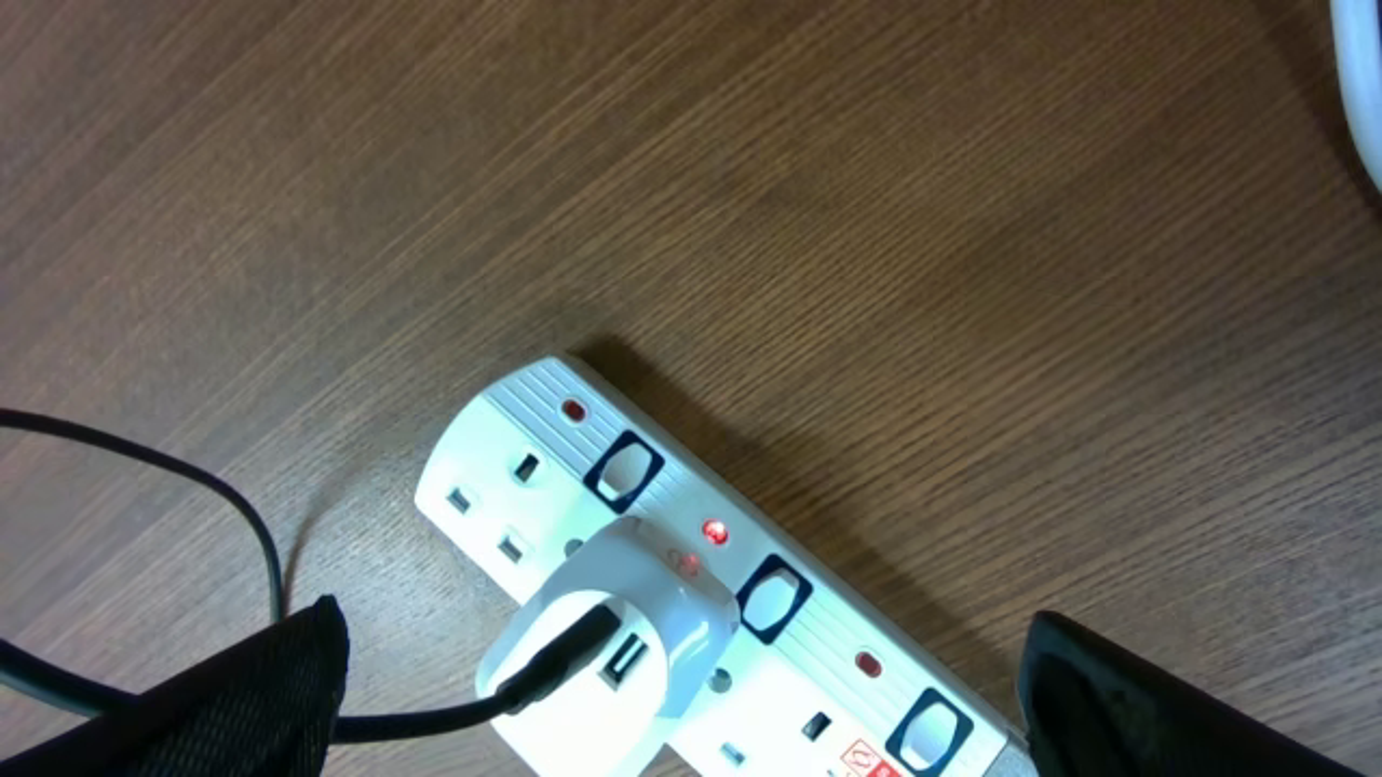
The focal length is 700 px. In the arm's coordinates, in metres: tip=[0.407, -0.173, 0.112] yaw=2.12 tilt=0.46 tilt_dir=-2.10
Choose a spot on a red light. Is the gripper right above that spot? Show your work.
Red light: pixel (717, 532)
Where the gripper would land: (778, 492)
Error right in the image ≈ -0.016 m
Error up in the image ≈ -0.008 m
Image right, in the arm's axes = (cos(yaw), sin(yaw)) = (cos(2.12), sin(2.12)) = (-0.522, 0.853)
Image up, in the arm's axes = (-sin(yaw), cos(yaw)) = (-0.853, -0.522)
Move = error right * image right + error up * image up = -0.016 * (-0.522, 0.853) + (-0.008) * (-0.853, -0.522) = (0.015, -0.009) m
New position = tip + move = (0.407, -0.173) + (0.015, -0.009) = (0.422, -0.182) m
Distance to move = sqrt(0.015^2 + (-0.009)^2) = 0.017 m
Lined up (within 0.02 m)? 0.017 < 0.02, so yes
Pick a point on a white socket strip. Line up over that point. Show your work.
White socket strip: pixel (793, 713)
Where the gripper would land: (778, 492)
Error right in the image ≈ 0.007 m
Error up in the image ≈ -0.056 m
Image right, in the arm's axes = (cos(yaw), sin(yaw)) = (cos(2.12), sin(2.12)) = (-0.522, 0.853)
Image up, in the arm's axes = (-sin(yaw), cos(yaw)) = (-0.853, -0.522)
Move = error right * image right + error up * image up = 0.007 * (-0.522, 0.853) + (-0.056) * (-0.853, -0.522) = (0.044, 0.035) m
New position = tip + move = (0.407, -0.173) + (0.044, 0.035) = (0.451, -0.138) m
Distance to move = sqrt(0.044^2 + 0.035^2) = 0.056 m
Lined up already (within 0.02 m)? 0.056 >= 0.02, so no
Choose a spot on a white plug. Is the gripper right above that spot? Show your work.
White plug: pixel (597, 730)
Where the gripper would land: (778, 492)
Error right in the image ≈ -0.036 m
Error up in the image ≈ -0.048 m
Image right, in the arm's axes = (cos(yaw), sin(yaw)) = (cos(2.12), sin(2.12)) = (-0.522, 0.853)
Image up, in the arm's axes = (-sin(yaw), cos(yaw)) = (-0.853, -0.522)
Move = error right * image right + error up * image up = -0.036 * (-0.522, 0.853) + (-0.048) * (-0.853, -0.522) = (0.060, -0.006) m
New position = tip + move = (0.407, -0.173) + (0.060, -0.006) = (0.467, -0.179) m
Distance to move = sqrt(0.060^2 + (-0.006)^2) = 0.060 m
Lined up (within 0.02 m)? 0.060 >= 0.02, so no
